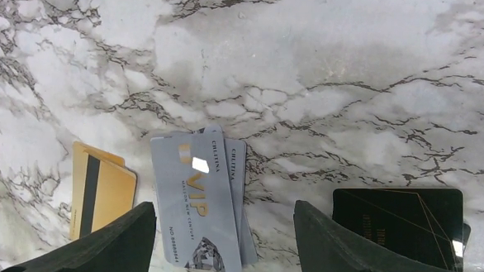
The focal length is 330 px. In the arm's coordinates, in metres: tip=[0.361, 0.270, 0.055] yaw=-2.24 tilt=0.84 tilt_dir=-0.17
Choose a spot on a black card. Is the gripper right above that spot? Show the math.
Black card: at (415, 222)
Spot straight below the gripper: (259, 191)
Error right in the image ≈ 0.078 m
Error up in the image ≈ -0.006 m
Image right, in the arm's axes = (cos(yaw), sin(yaw)) = (cos(-2.24), sin(-2.24)) = (-0.620, -0.784)
Image up, in the arm's axes = (-sin(yaw), cos(yaw)) = (0.784, -0.620)
Move = error right × image right + error up × image up = 0.078 × (-0.620, -0.784) + (-0.006) × (0.784, -0.620) = (-0.053, -0.057) m
Target = tip + move = (0.361, 0.270) + (-0.053, -0.057) = (0.308, 0.213) m
Length of the move = √((-0.053)² + (-0.057)²) = 0.078 m
Lined up (within 0.02 m)? 0.078 ≥ 0.02, so no
